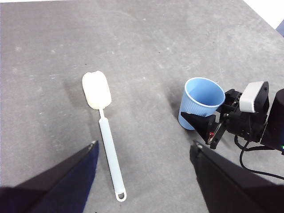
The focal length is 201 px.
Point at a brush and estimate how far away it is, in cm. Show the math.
Position in the image: (106, 137)
Edge pixels: (91, 72), (126, 197)
Size in the image = sqrt((126 - 91)^2 + (197 - 72)^2) = 130 px
True size: about 26.9 cm
Distance from the camera = focal length * true size / size in the image = 201 * 26.9 / 130 = 41.6 cm
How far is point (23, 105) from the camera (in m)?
0.432
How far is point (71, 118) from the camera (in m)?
0.440
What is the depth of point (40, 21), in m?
0.592
